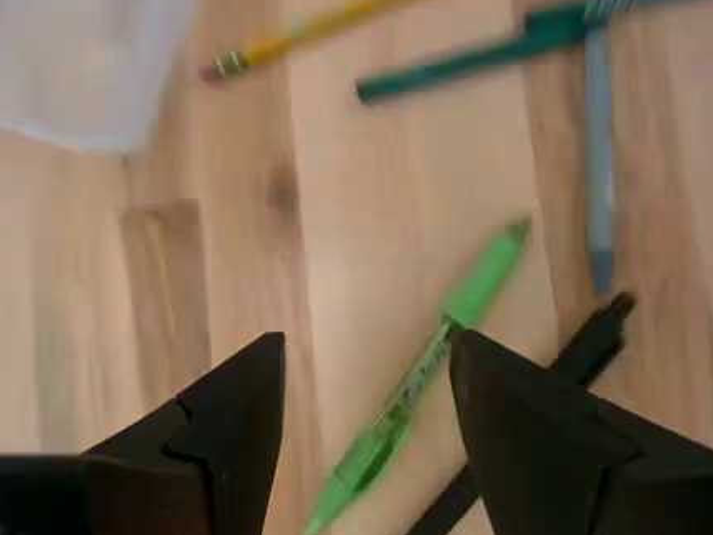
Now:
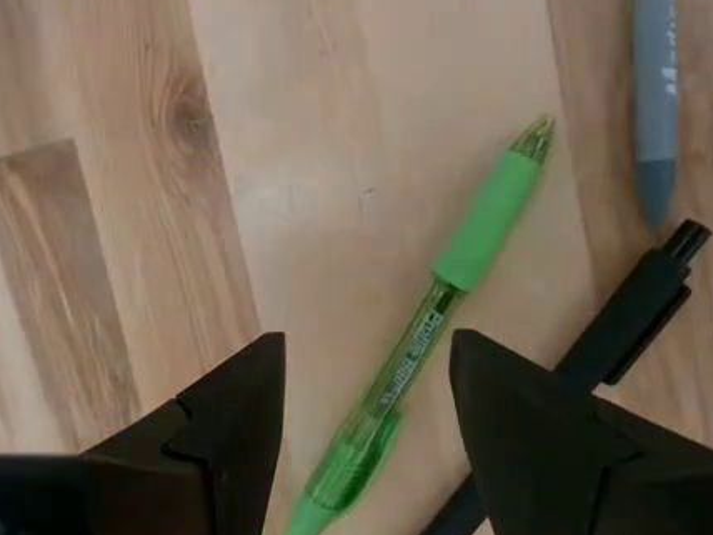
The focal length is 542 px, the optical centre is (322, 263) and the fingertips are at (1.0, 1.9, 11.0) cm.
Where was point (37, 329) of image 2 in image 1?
[146, 338]
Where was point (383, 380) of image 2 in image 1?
[400, 388]
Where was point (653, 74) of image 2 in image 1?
[599, 192]
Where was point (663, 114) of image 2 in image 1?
[605, 217]
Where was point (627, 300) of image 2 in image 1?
[579, 345]
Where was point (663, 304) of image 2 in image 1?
[607, 348]
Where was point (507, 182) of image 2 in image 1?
[497, 254]
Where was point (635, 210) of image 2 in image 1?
[588, 286]
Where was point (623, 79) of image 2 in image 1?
[581, 196]
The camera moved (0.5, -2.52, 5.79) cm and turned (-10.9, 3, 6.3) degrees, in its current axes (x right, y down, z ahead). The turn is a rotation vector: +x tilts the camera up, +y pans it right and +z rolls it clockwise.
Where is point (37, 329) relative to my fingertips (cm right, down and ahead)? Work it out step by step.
In image 1: (146, 338)
Lens distortion: small
Corrected for the turn = (146, 338) rotated by (10.9, -3, -6.3) degrees = (120, 256)
Disparity in x = 120 - 37 = 83 px
Pixels from centre = 120 - 322 = -202 px
Depth = (focal length · move right - pixels from centre · move ahead) / disparity = (542 · 0.5 - (-202) · 5.79) / 83 = (271 - (-1169.58)) / 83 = 1440.58 / 83 = 17.4 cm
Right of the camera = (x - centre x) · depth / focal length = (37 - 322) · 17.4 / 542 = -9.1 cm
Down from the camera = (y - centre y) · depth / focal length = (329 - 263) · 17.4 / 542 = 2.1 cm
From the fingertips = (right, down, depth) - fingertips = (-9.1, 2.1, 17.4) - (1.0, 1.9, 11.0) = (-10.1, 0.2, 6.4) cm
Between the fingers? no
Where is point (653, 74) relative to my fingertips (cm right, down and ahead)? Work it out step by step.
In image 1: (599, 192)
Lens distortion: small
Corrected for the turn = (599, 192) rotated by (10.9, -3, -6.3) degrees = (561, 57)
Disparity in x = 561 - 653 = -92 px
Pixels from centre = 561 - 322 = 239 px
Depth = (focal length · move right - pixels from centre · move ahead) / disparity = (542 · 0.5 - 239 · 5.79) / (-92) = (271 - 1383.81) / (-92) = -1112.81 / (-92) = 12.1 cm
Right of the camera = (x - centre x) · depth / focal length = (653 - 322) · 12.1 / 542 = 7.4 cm
Down from the camera = (y - centre y) · depth / focal length = (74 - 263) · 12.1 / 542 = -4.2 cm
From the fingertips = (right, down, depth) - fingertips = (7.4, -4.2, 12.1) - (1.0, 1.9, 11.0) = (6.4, -6.1, 1.1) cm
Between the fingers? no
